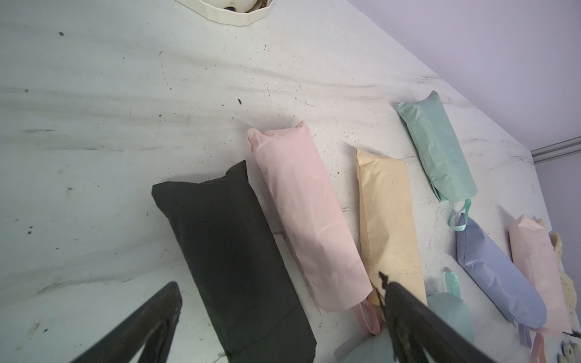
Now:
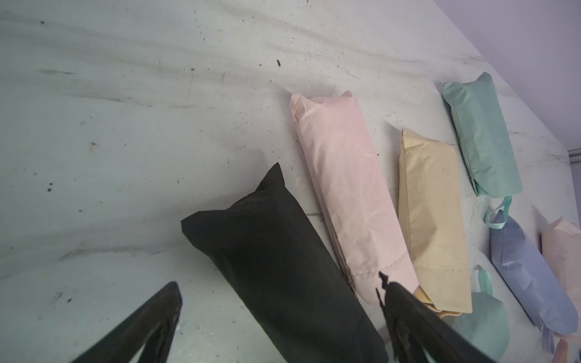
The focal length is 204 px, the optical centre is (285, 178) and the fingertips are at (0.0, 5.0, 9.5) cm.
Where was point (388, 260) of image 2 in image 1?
[341, 269]
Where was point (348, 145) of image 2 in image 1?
[298, 171]
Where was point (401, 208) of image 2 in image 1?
[361, 219]
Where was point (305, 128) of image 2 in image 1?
[260, 158]
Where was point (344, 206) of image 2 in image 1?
[298, 224]
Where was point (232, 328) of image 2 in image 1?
[200, 345]
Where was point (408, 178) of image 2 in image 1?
[363, 193]
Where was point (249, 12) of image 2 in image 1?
[212, 61]
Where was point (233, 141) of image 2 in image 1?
[199, 174]
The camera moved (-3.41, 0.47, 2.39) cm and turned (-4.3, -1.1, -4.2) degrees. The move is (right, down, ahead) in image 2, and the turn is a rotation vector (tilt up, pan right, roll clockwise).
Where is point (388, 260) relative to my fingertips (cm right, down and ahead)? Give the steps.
In image 1: (341, 269)
Lens distortion: small
With the camera's turn undone = (341, 269) rotated by (4.3, 1.1, 4.2) degrees = (337, 255)
Parallax in x = 337 - 388 = -51 px
Pixels from centre = 337 - 285 = 52 px
Depth = (focal length * move right - pixels from centre * move ahead) / parallax = (204 * (-3.41) - 52 * 2.39) / (-51) = (-695.64 - 124.28) / (-51) = -819.92 / (-51) = 16.1 cm
Right of the camera ~ 8.1 cm
Down from the camera ~ 6.1 cm
From the fingertips = (right, down, depth) - fingertips = (8.1, 6.1, 16.1) - (0.0, 5.0, 9.5) = (8.1, 1.1, 6.6) cm
Between the fingers? no
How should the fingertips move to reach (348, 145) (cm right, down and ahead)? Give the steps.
In image 1: (298, 171)
Lens distortion: small
With the camera's turn undone = (298, 171) rotated by (4.3, 1.1, 4.2) degrees = (303, 157)
Parallax in x = 303 - 348 = -45 px
Pixels from centre = 303 - 285 = 18 px
Depth = (focal length * move right - pixels from centre * move ahead) / parallax = (204 * (-3.41) - 18 * 2.39) / (-45) = (-695.64 - 43.02) / (-45) = -738.66 / (-45) = 16.4 cm
Right of the camera ~ 5.0 cm
Down from the camera ~ -2.5 cm
From the fingertips = (right, down, depth) - fingertips = (5.0, -2.5, 16.4) - (0.0, 5.0, 9.5) = (5.0, -7.5, 6.9) cm
Between the fingers? no
